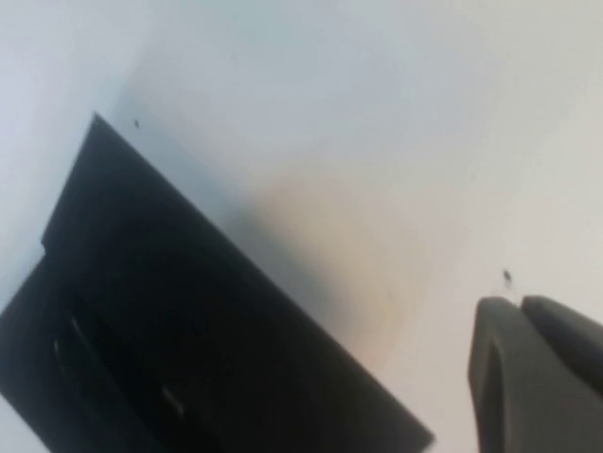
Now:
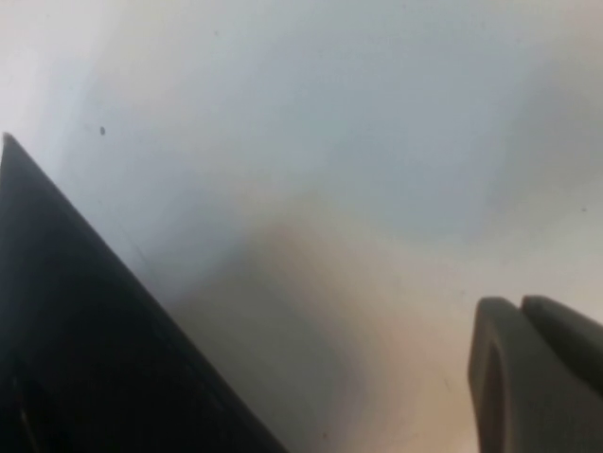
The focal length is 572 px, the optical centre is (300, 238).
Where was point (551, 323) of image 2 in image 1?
on the gripper
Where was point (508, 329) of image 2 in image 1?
on the gripper
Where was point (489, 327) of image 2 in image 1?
on the gripper
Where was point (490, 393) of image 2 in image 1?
on the gripper
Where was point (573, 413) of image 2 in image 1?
on the gripper
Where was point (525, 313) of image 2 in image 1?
on the gripper
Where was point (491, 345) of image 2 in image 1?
on the gripper
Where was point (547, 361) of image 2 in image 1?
on the gripper
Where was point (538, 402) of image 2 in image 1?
on the gripper
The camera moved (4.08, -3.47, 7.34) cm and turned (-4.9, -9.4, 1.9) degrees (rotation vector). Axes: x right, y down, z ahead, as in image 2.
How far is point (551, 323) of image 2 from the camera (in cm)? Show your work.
Same point in image 1: it moves with the camera, so can't triangulate
Depth by eye ≈ 10.3 cm
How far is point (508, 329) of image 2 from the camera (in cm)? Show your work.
Same point in image 1: it moves with the camera, so can't triangulate
Depth by eye ≈ 10.0 cm
